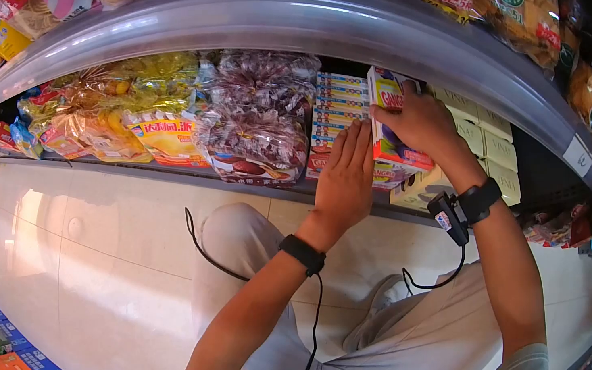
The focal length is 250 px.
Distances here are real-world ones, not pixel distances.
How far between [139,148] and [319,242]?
438mm

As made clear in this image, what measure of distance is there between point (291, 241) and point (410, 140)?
7.87 inches

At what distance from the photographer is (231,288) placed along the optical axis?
34.0 centimetres

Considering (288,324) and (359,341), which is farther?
(359,341)

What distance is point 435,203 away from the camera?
277 mm

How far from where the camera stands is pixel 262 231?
16.70 inches

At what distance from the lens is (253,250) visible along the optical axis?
0.39 metres

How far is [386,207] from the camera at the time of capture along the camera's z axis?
20.33 inches

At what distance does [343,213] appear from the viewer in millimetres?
325

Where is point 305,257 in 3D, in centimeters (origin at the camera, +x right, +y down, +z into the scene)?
(1.2, 8.9, 30.0)

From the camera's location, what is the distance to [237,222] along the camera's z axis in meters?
0.41

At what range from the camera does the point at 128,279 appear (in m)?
0.63

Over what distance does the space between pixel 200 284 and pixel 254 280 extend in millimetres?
137

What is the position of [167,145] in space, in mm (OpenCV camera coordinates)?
(-234, -79, 414)

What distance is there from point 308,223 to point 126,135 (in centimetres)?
40.3

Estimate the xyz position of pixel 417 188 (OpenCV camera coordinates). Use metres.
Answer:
(0.211, 0.000, 0.394)

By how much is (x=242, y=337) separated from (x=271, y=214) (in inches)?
18.53

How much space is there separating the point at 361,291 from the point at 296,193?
35.7 cm

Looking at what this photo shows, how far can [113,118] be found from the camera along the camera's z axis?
364mm
